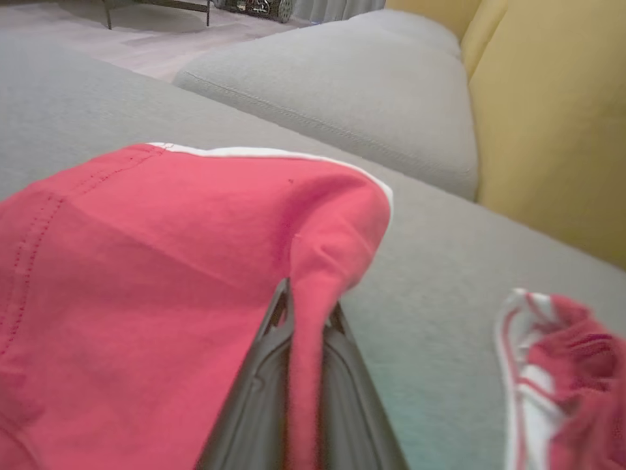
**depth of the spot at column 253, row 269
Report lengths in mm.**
~109 millimeters

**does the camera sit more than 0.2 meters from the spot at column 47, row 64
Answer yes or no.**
yes

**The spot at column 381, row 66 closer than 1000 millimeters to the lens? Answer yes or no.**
yes

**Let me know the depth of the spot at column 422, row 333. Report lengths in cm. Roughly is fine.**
~18 centimeters

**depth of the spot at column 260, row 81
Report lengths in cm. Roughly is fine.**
~54 centimeters

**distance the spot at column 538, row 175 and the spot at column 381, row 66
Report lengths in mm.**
~443 millimeters

